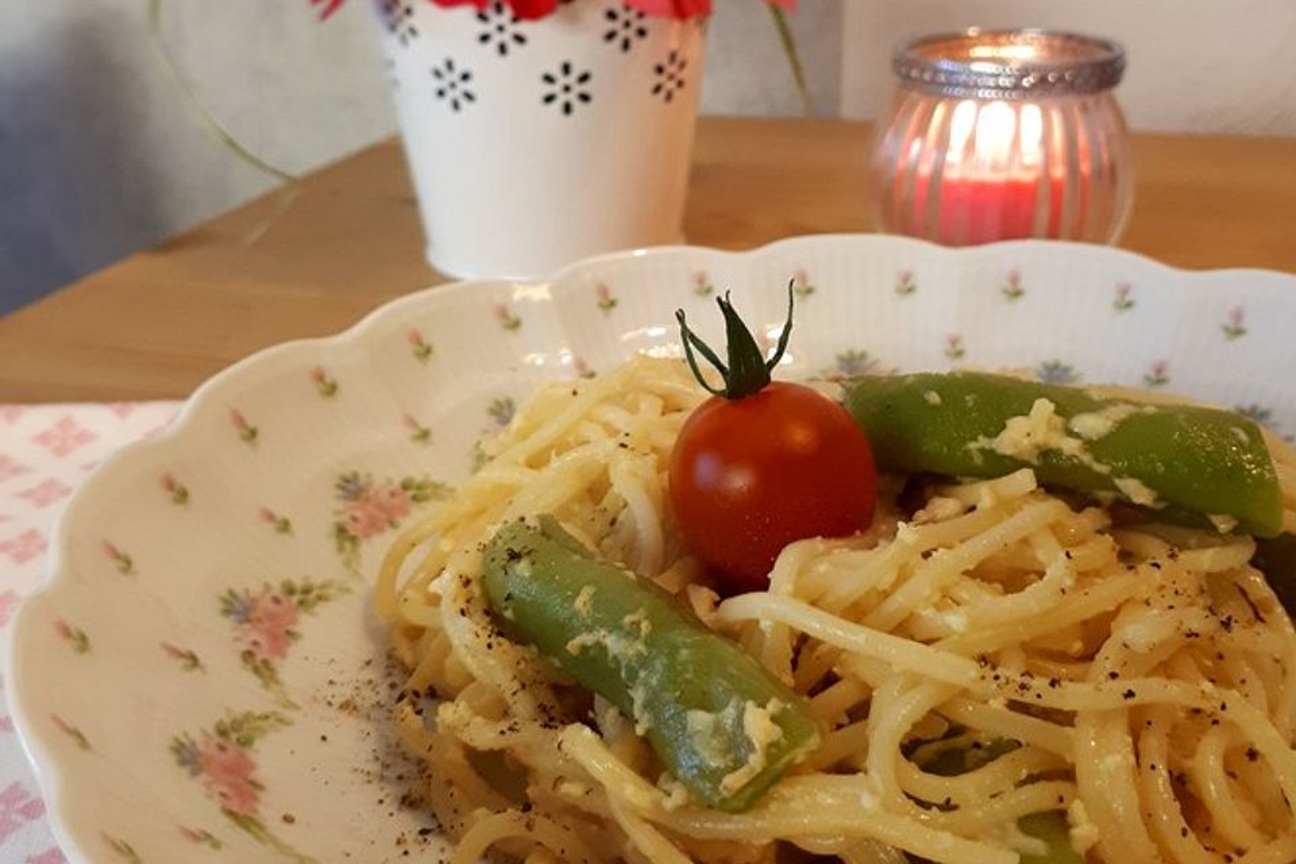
Prompt: Which lies at a shorter distance from the camera: the spot at pixel <447, 417> or the glass votive holder at pixel <1003, 141>? Answer in JSON.
Response: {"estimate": "spot at pixel <447, 417>"}

Prompt: Between the spot at pixel <402, 365> and the spot at pixel <504, 231>, which is nearer the lens? Answer in JSON.
Response: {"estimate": "spot at pixel <402, 365>"}

Prompt: Tell me the distance from the viewpoint to the silver band on candle holder at pixel <1010, 64>. (Unit: inches) Answer in JSON.
Response: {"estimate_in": 19.5}

Prompt: From the camera, how far is the spot at pixel <396, 2> (inches)? Answer in JSON.
Response: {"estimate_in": 19.5}

Prompt: Find the distance between the silver band on candle holder at pixel <1010, 64> and the glass votive holder at pixel <1003, 141>. (Unit: inches) Answer in JSON.
Response: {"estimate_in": 0.9}

Prompt: Compute the norm of the vector from the spot at pixel <402, 365> to the spot at pixel <504, 231>. (Unit: inches) Answer in JSON.
Response: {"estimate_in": 3.8}

